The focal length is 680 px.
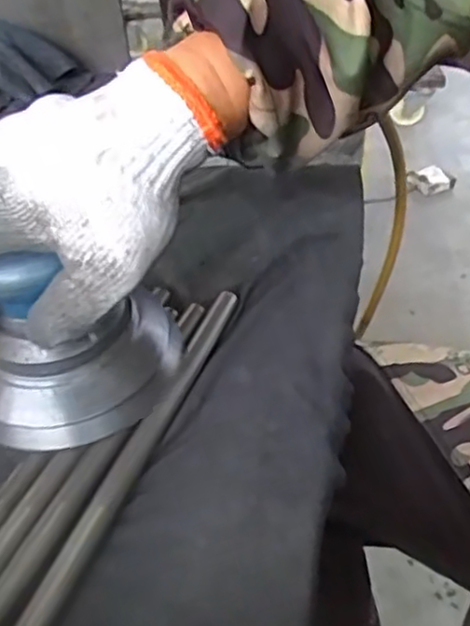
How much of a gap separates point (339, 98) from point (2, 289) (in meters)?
0.177

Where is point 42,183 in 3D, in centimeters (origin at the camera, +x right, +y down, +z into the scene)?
(-7.8, -5.2, 27.5)

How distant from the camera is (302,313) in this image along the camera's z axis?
1.354ft

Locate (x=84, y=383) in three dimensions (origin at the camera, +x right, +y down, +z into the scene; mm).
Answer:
(-75, 35, 334)

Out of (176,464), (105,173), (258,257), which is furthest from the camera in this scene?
(258,257)

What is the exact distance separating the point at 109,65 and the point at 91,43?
2.5 cm

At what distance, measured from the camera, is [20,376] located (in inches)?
13.06

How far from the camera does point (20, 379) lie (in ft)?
1.089

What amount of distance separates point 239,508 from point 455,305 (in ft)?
3.834

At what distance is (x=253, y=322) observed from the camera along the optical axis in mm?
406

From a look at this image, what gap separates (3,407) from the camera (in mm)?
335

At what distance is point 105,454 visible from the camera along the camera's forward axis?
1.099 ft

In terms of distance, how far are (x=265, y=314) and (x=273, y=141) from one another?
0.121 m

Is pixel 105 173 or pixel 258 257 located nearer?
pixel 105 173

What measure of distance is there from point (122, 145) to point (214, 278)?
0.167 metres

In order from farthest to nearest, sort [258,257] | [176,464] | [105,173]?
[258,257]
[176,464]
[105,173]

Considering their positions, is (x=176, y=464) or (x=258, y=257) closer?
(x=176, y=464)

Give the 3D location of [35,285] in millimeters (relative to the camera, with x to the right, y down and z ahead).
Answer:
(-88, -12, 300)

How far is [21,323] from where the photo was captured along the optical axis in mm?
321

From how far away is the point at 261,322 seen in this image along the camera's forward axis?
0.407 meters

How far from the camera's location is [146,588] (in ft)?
0.967

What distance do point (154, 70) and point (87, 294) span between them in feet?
0.340
